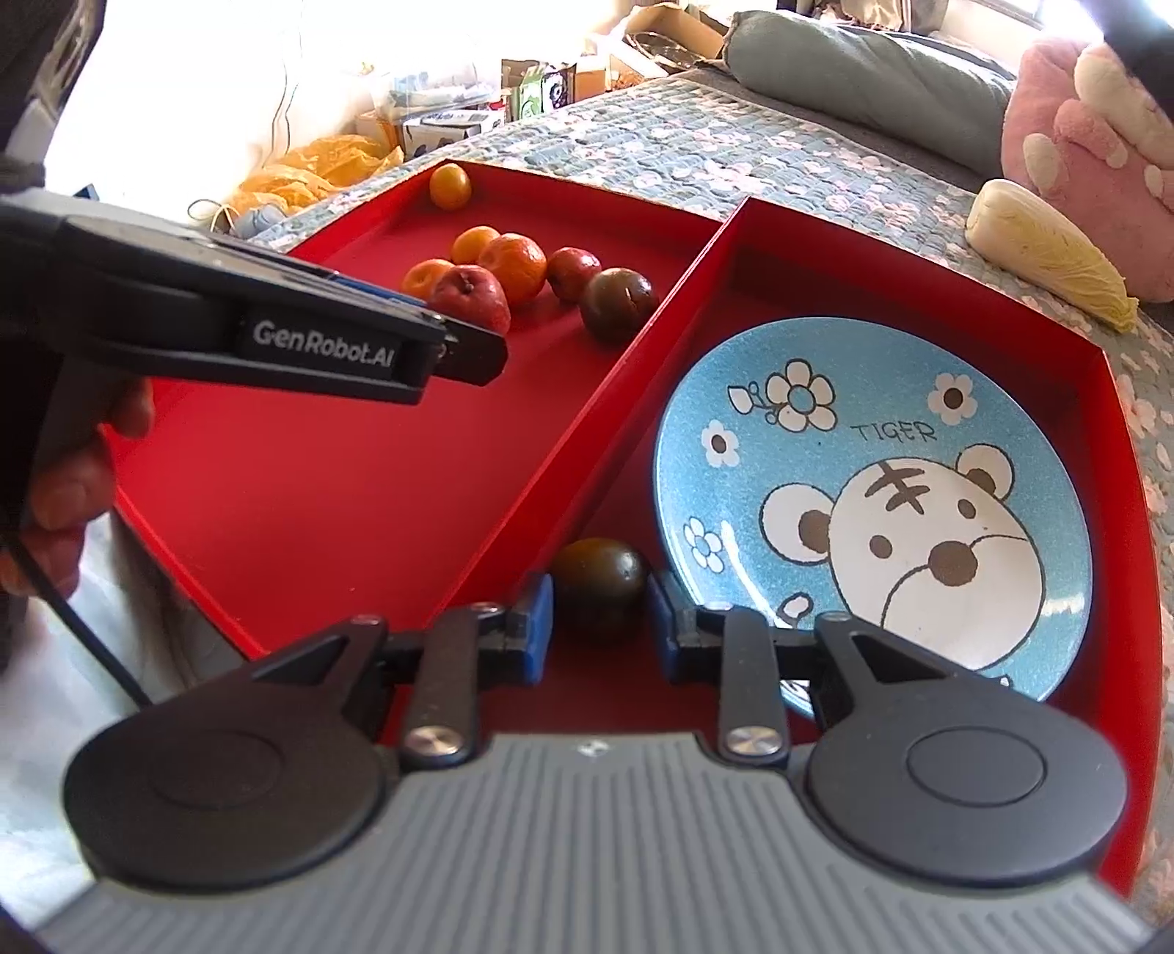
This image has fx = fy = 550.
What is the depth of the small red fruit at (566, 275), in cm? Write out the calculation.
True size ≈ 2.9 cm
Endpoints: (554, 292), (584, 250)
Size in the image = √((584 − 554)² + (292 − 250)²) = 52 px
Depth = focal length × true size ÷ size in the image = 550 × 2.9 ÷ 52 = 30.7 cm
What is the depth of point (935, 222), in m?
0.418
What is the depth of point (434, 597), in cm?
18.8
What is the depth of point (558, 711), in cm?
16.3
